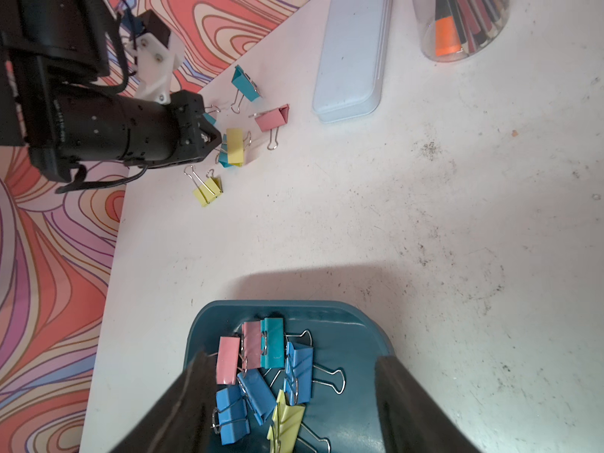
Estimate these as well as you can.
Find the distance between the spot at [435, 128] and the camera. Reply in plain English.

Somewhere near 0.286 meters.

Tell me if the spot at [448, 34] is farther away than the spot at [44, 278]. Answer yes or no.

no

Which is closer to the camera if you compare the spot at [152, 390] and the spot at [501, 399]? Reply in plain English.

Looks like the spot at [501, 399].

Check: the spot at [188, 427] nearer than 0.05 meters to camera? Answer yes or no.

no

